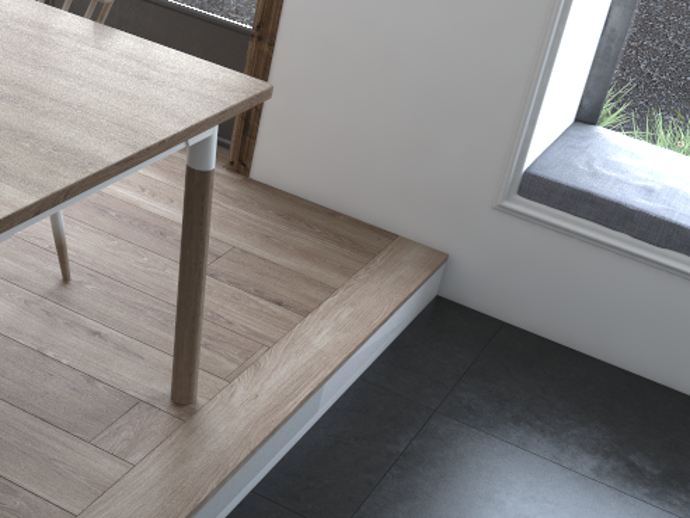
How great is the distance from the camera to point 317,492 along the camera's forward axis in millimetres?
2791

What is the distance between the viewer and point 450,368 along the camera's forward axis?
134 inches

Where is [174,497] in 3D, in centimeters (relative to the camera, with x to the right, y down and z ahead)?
(-34, 47, 245)

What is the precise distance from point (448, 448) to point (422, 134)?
3.24 feet

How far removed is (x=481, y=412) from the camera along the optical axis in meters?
3.23

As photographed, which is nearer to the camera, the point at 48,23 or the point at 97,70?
the point at 97,70

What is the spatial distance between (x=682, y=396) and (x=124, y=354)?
5.27ft

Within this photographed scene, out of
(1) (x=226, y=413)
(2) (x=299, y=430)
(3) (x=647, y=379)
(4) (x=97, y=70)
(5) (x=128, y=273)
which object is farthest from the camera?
(3) (x=647, y=379)

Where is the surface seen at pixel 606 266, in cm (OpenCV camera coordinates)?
(73, 2, 352)

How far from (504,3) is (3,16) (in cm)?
145

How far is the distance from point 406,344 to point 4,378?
1202 millimetres

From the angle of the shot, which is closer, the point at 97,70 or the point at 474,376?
the point at 97,70

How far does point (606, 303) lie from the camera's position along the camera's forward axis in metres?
3.55

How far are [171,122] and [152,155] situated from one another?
0.12 meters

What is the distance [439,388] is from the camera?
3.29 meters

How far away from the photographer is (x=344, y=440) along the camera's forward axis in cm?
299

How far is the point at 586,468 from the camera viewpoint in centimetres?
311

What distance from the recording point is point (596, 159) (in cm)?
370

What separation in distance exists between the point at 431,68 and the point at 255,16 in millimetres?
569

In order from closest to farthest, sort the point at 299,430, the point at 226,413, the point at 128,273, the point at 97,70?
the point at 97,70, the point at 226,413, the point at 299,430, the point at 128,273

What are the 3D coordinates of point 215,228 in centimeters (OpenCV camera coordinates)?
(-37, -9, 353)

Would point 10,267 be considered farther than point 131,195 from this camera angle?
No

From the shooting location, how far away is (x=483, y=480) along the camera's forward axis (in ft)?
9.74
